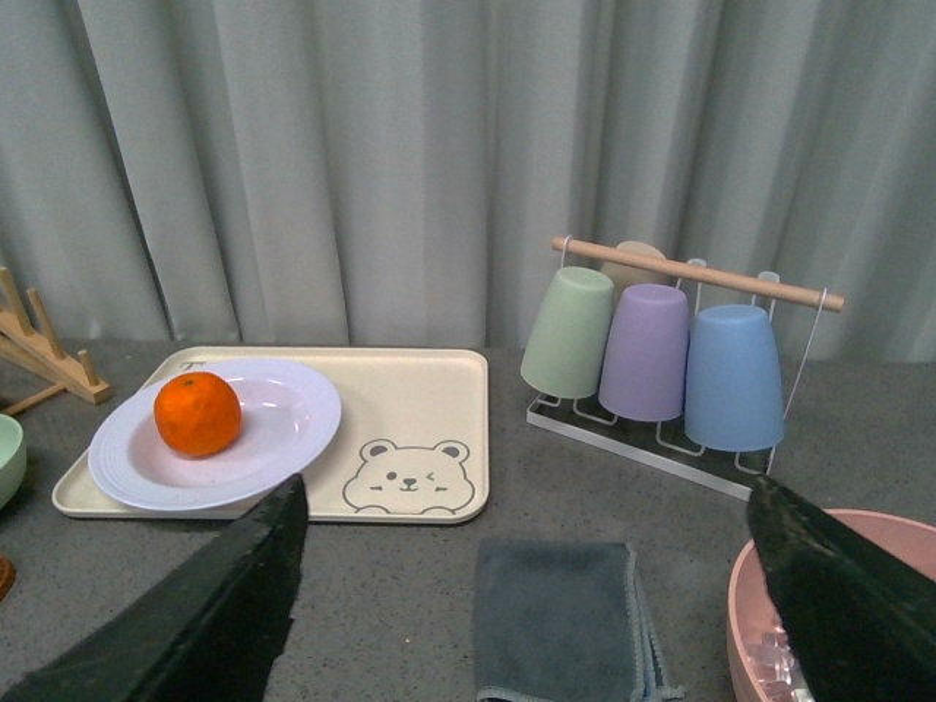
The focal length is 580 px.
1. What's the straight-line gap from fingertip to the grey cloth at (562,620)? Answer in centimeters. Number only.
34.3
